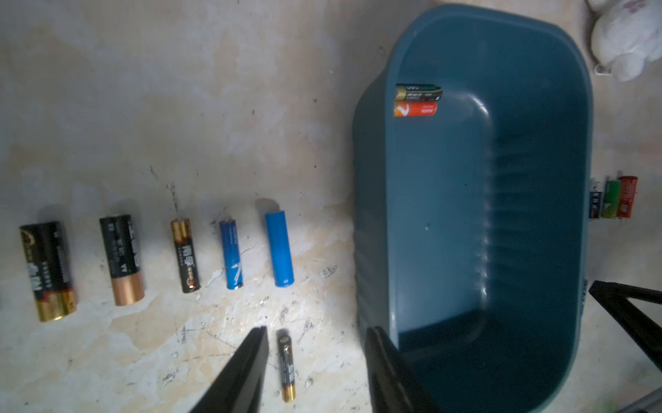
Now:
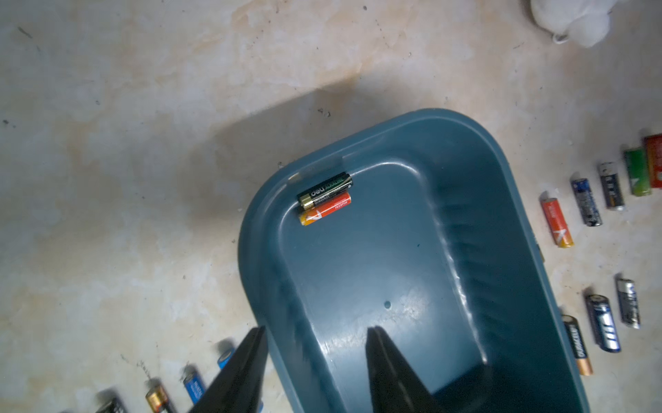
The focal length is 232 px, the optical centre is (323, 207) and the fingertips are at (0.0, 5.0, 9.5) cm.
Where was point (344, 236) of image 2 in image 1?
[414, 146]
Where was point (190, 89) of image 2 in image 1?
out of view
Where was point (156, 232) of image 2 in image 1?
[239, 48]
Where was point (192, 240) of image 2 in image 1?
[274, 77]
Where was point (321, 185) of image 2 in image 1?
[416, 85]
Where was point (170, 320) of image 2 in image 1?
[222, 152]
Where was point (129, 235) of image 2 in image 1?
[208, 35]
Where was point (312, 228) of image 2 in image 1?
[397, 123]
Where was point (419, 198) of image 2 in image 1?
[479, 143]
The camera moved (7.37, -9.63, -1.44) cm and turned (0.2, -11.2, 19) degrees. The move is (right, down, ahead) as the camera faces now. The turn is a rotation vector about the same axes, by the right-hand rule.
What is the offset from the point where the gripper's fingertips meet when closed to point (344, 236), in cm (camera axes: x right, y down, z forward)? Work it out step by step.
In image 1: (414, 146)
Lens distortion: small
Without the rotation = (414, 146) rotated by (-0.2, 11.2, -19) degrees = (442, 105)
Parallax in y = 105 − 236 = -131 px
Pixels from centre = 105 − 207 = -102 px
Depth = (focal length × move down − pixels from centre × move ahead) / parallax = (232 × (-9.63) − (-102) × (-1.44)) / (-131) = (-2234.16 − 146.88) / (-131) = -2381.04 / (-131) = 18.2 cm
Right of the camera ≈ 1.6 cm
Down from the camera ≈ 2.1 cm
From the fingertips = (right, down, depth) − fingertips = (1.6, 2.1, 18.2) − (0.0, 5.0, 9.5) = (1.6, -2.9, 8.7) cm
Would the fingertips close on that exact spot? no
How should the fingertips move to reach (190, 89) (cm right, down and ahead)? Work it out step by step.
In image 1: out of view, so can't triangulate
Estimated depth ≈ 17.7 cm
Right of the camera ≈ -10.2 cm
Down from the camera ≈ -8.4 cm
From the fingertips = (right, down, depth) − fingertips = (-10.2, -8.4, 17.7) − (0.0, 5.0, 9.5) = (-10.2, -13.4, 8.2) cm
Would the fingertips close on that exact spot? no
